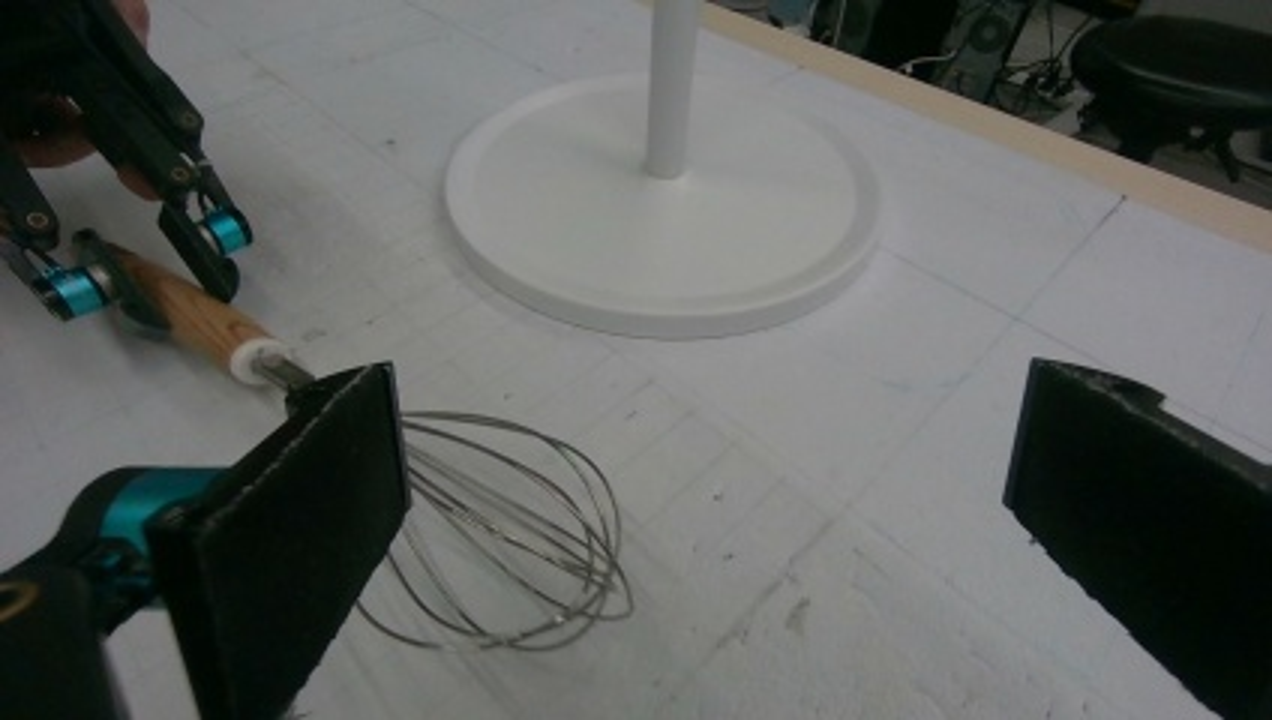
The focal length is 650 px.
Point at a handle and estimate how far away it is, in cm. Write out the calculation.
Location: (214, 328)
Edge pixels: (178, 339), (204, 296)
Size in pixels = √((204 - 178)² + (339 - 296)²) = 50 px
True size ≈ 1.8 cm
Distance from the camera = focal length × true size / size in pixels = 650 × 1.8 / 50 = 23.4 cm
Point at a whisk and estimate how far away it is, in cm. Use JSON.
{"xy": [502, 562], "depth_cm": 18.9}
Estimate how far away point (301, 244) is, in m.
0.29
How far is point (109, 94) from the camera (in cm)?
22.2
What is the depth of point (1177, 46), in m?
0.99
